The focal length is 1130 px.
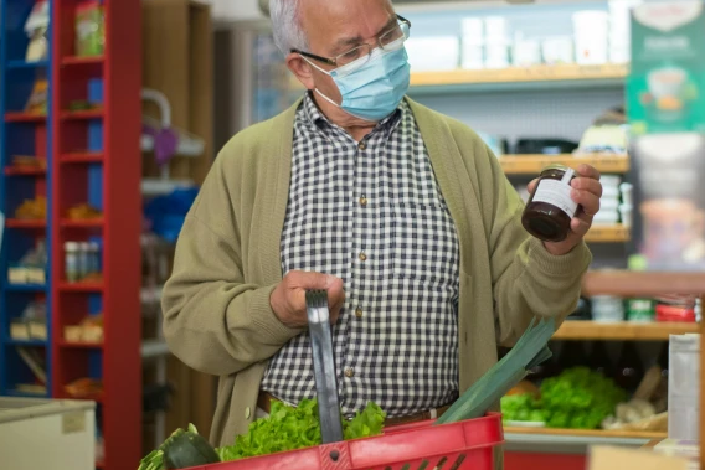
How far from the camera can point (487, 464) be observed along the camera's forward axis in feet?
4.95

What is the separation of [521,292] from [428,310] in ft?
0.66

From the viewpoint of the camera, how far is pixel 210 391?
6.77m

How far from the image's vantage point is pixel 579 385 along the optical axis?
5016 millimetres

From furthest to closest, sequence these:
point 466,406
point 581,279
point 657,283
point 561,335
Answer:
point 561,335
point 581,279
point 466,406
point 657,283

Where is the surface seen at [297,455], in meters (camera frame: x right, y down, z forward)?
(-0.07, 0.29, 1.47)

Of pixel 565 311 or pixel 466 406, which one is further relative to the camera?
pixel 565 311

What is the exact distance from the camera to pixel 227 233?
2491 mm

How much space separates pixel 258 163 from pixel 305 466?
1.14 metres

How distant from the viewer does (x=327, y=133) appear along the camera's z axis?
2.52m

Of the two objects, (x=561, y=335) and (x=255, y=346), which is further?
(x=561, y=335)

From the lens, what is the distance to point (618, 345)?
549cm

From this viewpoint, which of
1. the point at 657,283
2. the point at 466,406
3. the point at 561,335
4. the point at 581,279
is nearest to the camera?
the point at 657,283

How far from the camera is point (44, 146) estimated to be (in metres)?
6.17

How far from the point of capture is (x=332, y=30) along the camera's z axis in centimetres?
245

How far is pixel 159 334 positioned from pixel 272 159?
418 centimetres

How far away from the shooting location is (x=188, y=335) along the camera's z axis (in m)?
2.40

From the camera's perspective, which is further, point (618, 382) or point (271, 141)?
point (618, 382)

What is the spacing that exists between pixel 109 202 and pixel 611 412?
8.82ft

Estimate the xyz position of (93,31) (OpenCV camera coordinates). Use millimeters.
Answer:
(-1323, -1042, 5843)

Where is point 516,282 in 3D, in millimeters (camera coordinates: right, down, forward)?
(349, 100, 2388)

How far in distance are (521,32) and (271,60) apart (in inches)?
81.1

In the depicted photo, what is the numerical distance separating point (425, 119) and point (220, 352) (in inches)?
27.6
